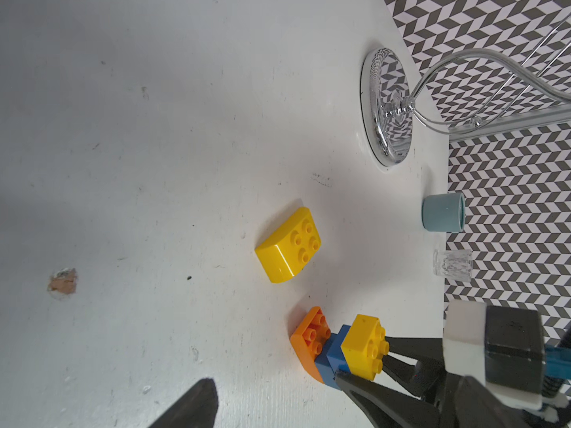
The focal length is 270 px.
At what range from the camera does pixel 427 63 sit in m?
0.53

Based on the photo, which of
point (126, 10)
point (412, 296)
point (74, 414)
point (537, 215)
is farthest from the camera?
point (537, 215)

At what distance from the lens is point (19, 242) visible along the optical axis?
126 mm

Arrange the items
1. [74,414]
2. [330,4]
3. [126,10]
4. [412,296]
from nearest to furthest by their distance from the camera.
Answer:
[74,414]
[126,10]
[330,4]
[412,296]

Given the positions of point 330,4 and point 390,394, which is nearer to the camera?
point 390,394

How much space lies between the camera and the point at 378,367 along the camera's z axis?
7.89 inches

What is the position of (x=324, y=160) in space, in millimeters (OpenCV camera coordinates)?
(45, -53, 291)

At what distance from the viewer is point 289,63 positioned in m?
0.26

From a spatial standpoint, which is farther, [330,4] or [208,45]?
[330,4]

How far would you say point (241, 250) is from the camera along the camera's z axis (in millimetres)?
206

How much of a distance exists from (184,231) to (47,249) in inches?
2.40

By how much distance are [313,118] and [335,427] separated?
32.1 cm

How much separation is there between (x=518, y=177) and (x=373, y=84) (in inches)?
22.97

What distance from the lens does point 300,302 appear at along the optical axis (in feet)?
0.82

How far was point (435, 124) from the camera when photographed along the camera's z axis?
637 millimetres

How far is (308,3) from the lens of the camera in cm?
28.5

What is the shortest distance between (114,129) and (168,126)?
28mm

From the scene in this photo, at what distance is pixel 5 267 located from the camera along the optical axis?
122 mm

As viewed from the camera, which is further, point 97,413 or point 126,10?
point 126,10

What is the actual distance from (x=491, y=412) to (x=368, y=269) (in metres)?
0.30

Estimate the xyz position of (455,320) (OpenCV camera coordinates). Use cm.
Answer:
(10.6, 6.2, 15.1)

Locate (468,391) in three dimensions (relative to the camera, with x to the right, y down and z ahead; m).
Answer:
(0.056, 0.050, 0.072)

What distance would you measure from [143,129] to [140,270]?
74 mm
